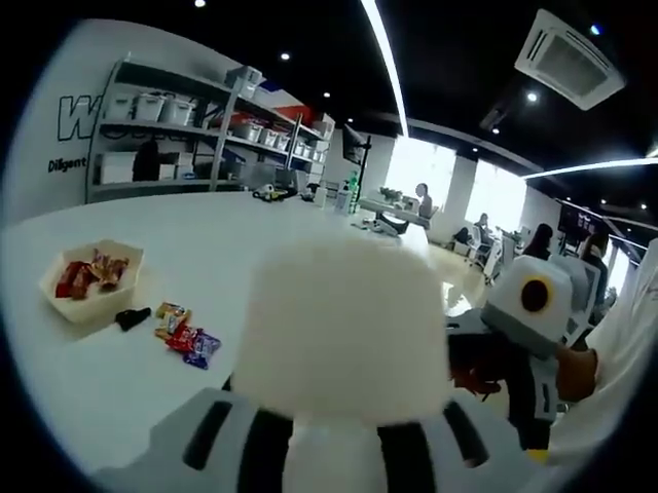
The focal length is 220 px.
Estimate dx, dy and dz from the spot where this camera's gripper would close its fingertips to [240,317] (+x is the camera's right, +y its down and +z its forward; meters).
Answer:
(-0.113, 0.037, 0.115)

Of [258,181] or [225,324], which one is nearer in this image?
[225,324]

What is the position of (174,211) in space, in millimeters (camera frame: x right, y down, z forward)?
(-541, -122, 583)

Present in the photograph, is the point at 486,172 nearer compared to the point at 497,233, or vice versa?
the point at 497,233

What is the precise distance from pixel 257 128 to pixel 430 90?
292.9cm

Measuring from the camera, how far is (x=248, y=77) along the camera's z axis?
188.3 centimetres

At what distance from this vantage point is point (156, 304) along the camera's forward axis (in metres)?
0.20

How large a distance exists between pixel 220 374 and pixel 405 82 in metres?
4.17

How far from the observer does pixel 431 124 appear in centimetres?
402.7

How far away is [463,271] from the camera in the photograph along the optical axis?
3520 mm

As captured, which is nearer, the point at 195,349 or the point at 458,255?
the point at 195,349

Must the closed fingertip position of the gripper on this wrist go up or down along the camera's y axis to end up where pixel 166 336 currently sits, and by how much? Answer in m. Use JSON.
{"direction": "down", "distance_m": 0.041}

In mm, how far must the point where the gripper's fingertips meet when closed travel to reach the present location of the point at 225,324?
162

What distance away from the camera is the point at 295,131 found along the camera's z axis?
10.201 feet

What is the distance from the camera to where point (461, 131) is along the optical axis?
385.7 cm

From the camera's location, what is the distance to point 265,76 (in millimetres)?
2708

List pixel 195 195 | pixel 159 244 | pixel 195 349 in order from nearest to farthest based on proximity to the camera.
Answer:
1. pixel 195 349
2. pixel 159 244
3. pixel 195 195

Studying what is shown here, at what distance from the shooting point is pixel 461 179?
4.64m

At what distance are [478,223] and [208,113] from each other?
530.4 centimetres

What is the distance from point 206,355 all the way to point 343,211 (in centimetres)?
109.3

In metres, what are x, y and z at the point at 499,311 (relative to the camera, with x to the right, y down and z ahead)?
(0.120, 0.047, 0.119)

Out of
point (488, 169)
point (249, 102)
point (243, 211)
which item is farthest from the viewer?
point (488, 169)

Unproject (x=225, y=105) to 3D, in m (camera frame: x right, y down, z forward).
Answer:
(-1.483, -1.947, 2.231)

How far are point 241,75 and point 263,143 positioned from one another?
1046mm

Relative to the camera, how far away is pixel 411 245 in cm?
84.6

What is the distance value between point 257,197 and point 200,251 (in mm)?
841

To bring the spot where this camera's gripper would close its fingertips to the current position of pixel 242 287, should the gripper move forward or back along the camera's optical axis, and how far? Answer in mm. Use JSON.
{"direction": "forward", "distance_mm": 181}
